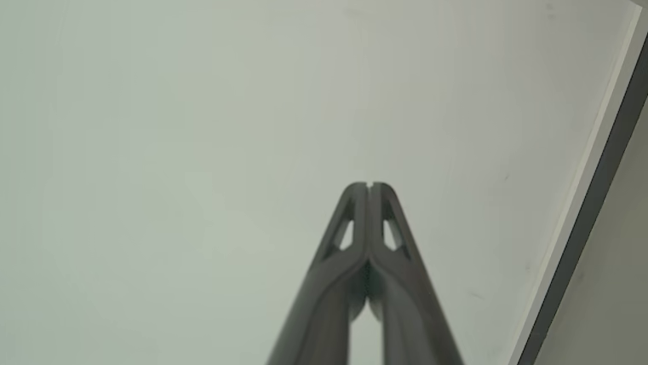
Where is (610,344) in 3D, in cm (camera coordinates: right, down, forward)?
(50.6, 28.9, 68.5)

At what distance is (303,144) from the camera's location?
2.213ft

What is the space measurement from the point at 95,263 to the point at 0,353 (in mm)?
372

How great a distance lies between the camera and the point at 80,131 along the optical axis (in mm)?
693

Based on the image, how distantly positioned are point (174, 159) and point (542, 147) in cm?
60.3

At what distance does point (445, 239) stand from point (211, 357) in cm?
56.2

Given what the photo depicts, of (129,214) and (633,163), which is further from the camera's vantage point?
(129,214)

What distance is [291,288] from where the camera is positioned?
32.26 inches

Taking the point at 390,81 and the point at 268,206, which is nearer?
the point at 390,81

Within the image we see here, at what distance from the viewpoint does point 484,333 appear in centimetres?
85.2

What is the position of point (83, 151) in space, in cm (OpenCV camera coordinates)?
(-38.7, -5.1, 71.1)

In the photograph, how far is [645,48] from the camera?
0.553m

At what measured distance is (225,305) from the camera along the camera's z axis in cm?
85.2

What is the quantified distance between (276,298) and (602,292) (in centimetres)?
61.7

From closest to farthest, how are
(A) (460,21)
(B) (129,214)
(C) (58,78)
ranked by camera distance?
(A) (460,21) < (C) (58,78) < (B) (129,214)

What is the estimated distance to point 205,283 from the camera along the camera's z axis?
829 millimetres

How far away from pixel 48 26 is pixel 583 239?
93.6 cm

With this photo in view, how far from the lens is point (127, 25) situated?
1.994 feet

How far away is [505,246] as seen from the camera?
745 millimetres

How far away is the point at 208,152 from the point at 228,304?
1.080 ft

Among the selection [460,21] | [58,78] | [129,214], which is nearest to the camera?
[460,21]

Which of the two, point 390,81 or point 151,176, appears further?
point 151,176

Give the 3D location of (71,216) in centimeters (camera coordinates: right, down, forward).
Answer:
(-43.8, 5.8, 77.3)
